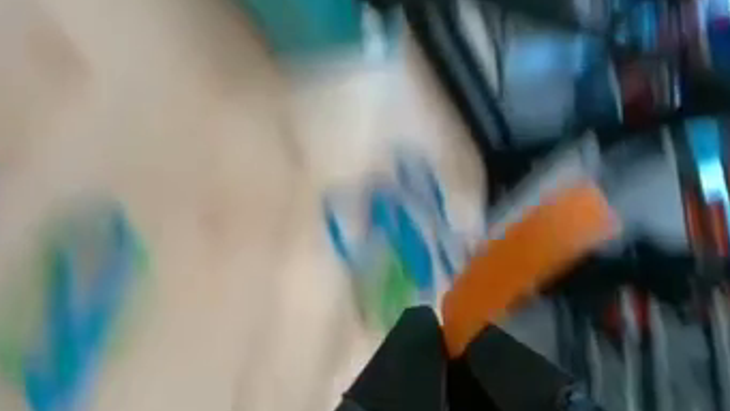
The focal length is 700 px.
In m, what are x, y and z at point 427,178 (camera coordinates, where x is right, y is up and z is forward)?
(0.050, 0.021, 0.557)

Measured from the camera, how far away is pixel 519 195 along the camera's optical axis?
661 millimetres

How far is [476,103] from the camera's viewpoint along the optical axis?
0.649m

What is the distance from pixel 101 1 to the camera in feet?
0.972

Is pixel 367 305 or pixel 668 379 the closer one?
pixel 367 305

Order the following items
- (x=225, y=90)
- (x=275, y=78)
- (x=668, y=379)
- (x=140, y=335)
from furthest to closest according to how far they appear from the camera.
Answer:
(x=668, y=379)
(x=275, y=78)
(x=225, y=90)
(x=140, y=335)

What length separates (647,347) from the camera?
3.481 metres

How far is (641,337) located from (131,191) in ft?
12.037

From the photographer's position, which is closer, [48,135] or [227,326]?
[48,135]

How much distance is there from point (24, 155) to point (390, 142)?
29.9cm

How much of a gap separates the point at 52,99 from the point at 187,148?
0.071 m

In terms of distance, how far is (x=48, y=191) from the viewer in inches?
10.02

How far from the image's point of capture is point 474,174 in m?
0.656

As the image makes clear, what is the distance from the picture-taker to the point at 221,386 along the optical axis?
1.020 ft

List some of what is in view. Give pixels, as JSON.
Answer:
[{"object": "thin orange rubber band", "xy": [525, 253]}]

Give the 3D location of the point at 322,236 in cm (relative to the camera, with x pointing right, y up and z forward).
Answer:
(-2.5, -1.8, 40.8)

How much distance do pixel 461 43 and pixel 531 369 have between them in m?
0.587

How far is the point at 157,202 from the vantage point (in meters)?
0.300
